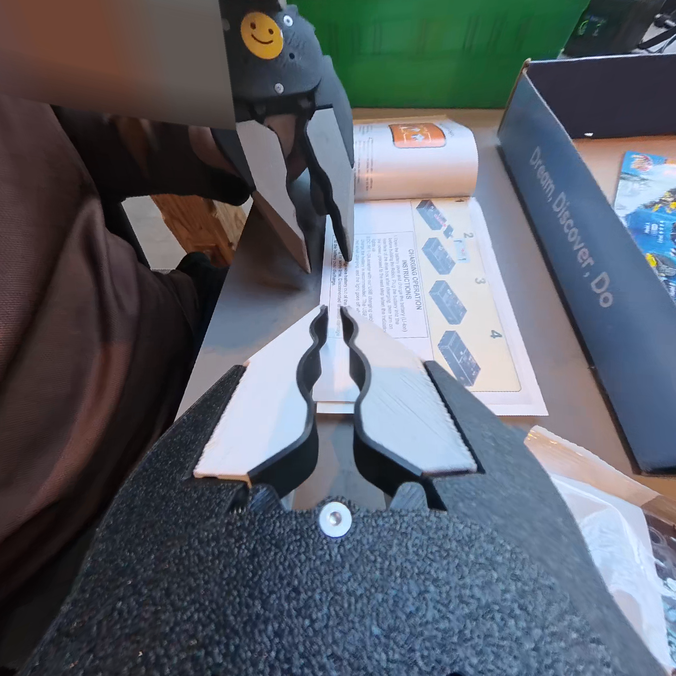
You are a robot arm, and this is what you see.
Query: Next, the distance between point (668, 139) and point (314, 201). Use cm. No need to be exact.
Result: 35 centimetres
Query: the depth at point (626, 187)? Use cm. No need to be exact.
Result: 24 centimetres
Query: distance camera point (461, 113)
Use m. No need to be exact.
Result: 0.33 metres
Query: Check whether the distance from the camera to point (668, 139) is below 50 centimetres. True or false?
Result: True
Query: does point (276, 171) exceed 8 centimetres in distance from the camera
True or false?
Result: True
